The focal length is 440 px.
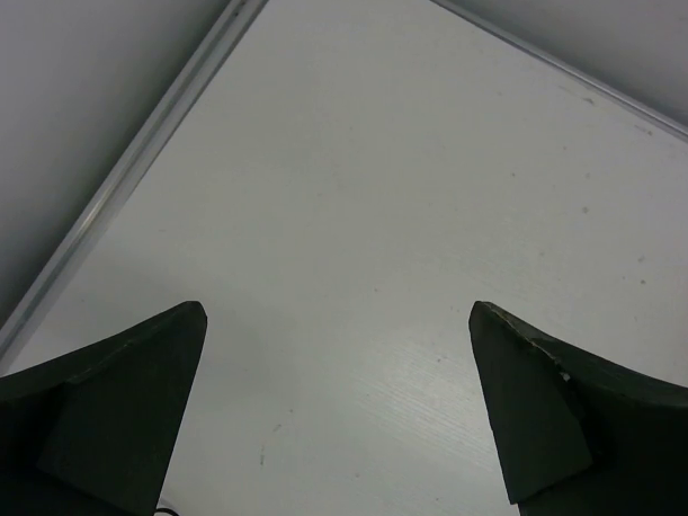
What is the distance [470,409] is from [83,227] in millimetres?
457

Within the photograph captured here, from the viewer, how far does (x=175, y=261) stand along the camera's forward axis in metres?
0.47

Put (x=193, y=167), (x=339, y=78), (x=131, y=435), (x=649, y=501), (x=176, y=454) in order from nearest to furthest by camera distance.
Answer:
1. (x=649, y=501)
2. (x=131, y=435)
3. (x=176, y=454)
4. (x=193, y=167)
5. (x=339, y=78)

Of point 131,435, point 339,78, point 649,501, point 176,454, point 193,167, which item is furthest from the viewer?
point 339,78

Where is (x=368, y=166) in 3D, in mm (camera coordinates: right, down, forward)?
(29, -107, 516)

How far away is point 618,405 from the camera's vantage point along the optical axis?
0.07 m

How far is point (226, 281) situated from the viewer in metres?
0.47

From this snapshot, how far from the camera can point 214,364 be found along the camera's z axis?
448 millimetres

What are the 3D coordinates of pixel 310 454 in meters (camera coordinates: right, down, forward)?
(-0.034, 0.197, 0.439)

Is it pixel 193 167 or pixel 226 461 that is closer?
pixel 226 461

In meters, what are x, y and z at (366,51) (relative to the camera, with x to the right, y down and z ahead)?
(0.028, -0.259, 0.551)

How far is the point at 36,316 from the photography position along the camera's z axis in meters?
0.45

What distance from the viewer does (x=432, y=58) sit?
560 millimetres

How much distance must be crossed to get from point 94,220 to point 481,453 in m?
0.48

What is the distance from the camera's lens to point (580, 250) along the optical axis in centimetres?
52.0

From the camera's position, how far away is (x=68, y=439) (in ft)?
0.26

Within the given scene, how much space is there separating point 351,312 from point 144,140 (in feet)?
1.00

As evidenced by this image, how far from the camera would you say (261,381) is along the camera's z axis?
45.0 cm

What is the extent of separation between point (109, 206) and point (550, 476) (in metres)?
0.50

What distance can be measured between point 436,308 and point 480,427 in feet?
0.44

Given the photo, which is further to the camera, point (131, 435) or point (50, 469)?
point (131, 435)

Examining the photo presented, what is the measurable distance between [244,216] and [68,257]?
191mm
